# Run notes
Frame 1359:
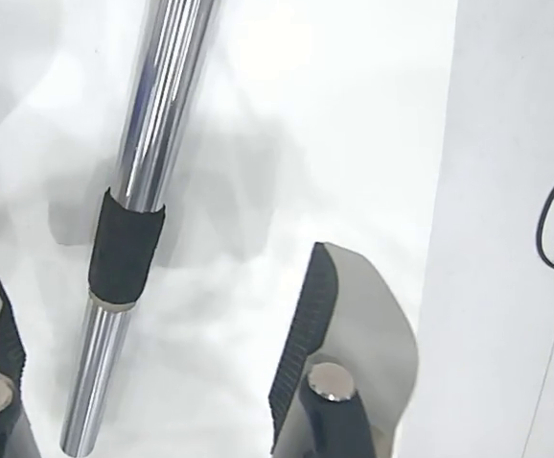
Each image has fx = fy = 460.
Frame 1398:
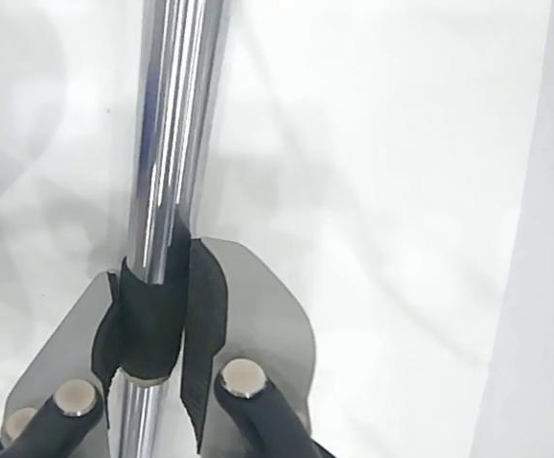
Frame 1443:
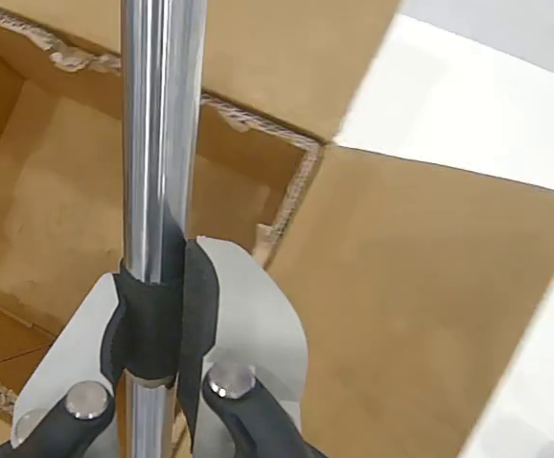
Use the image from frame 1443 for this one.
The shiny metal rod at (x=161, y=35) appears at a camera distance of 8 cm.
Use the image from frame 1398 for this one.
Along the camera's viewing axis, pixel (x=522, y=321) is 95 cm out.
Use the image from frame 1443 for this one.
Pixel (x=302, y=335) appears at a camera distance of 9 cm.
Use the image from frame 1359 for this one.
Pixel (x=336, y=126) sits 14 cm from the camera.
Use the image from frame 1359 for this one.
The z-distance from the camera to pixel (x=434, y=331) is 103 cm.
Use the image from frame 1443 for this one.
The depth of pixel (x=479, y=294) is 23 cm.
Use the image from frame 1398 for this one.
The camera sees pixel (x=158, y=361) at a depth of 12 cm.
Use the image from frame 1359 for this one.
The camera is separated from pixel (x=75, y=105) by 12 cm.
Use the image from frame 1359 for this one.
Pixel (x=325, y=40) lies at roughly 12 cm from the camera.
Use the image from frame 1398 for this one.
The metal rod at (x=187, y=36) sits 9 cm from the camera.
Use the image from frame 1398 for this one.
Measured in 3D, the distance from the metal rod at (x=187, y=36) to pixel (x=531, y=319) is 101 cm.
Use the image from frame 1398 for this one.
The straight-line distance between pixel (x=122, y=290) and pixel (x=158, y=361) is 2 cm.
